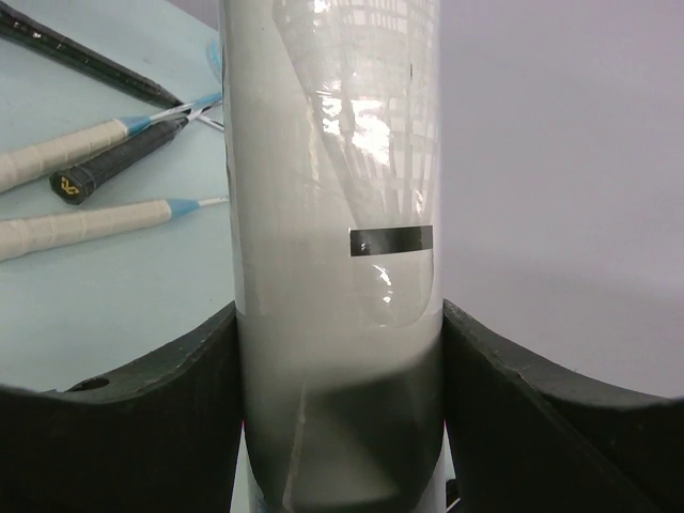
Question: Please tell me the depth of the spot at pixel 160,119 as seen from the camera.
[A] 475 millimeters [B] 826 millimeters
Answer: A

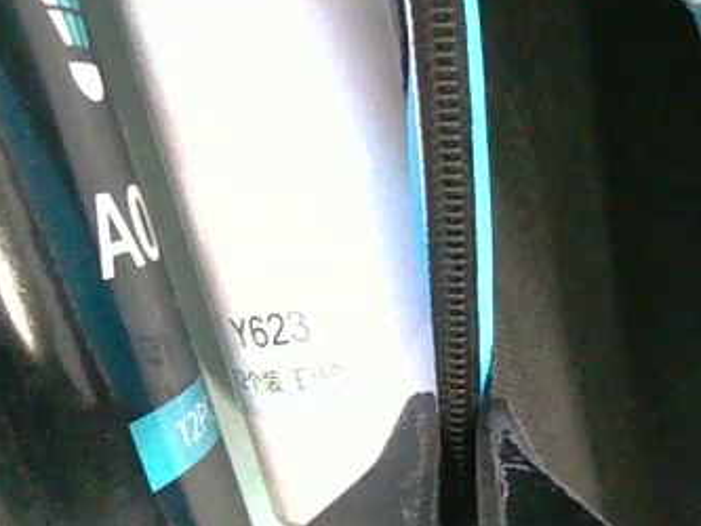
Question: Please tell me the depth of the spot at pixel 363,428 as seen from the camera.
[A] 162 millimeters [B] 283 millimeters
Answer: A

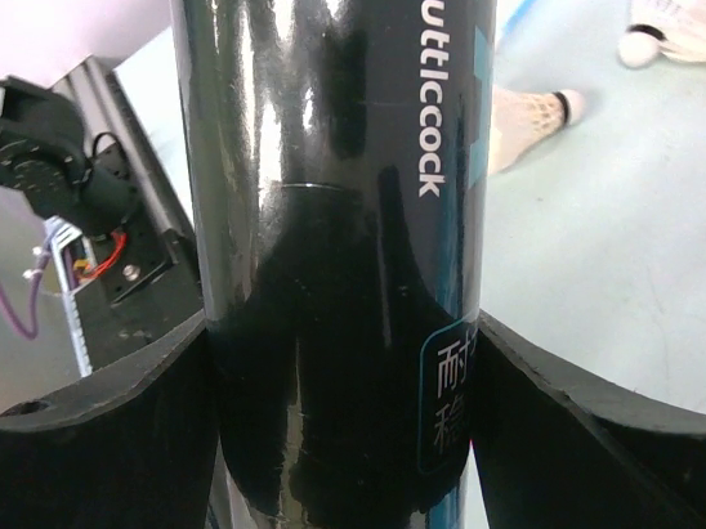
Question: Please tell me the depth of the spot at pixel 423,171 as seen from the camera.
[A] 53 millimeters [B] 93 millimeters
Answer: B

